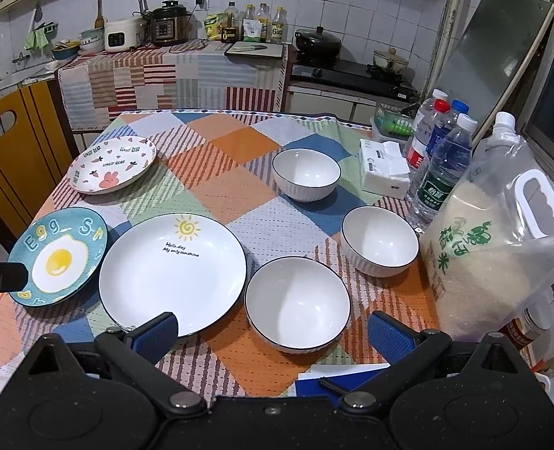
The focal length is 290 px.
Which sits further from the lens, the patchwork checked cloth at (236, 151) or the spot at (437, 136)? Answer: The patchwork checked cloth at (236, 151).
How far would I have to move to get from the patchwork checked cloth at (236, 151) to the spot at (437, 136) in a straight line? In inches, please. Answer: ~16.1 in.
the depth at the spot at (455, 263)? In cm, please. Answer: ~32.0 cm.
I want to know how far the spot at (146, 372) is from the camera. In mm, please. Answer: ~63 mm.
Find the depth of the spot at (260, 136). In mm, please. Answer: ~690 mm.
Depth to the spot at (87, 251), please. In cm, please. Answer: ~39.6 cm.
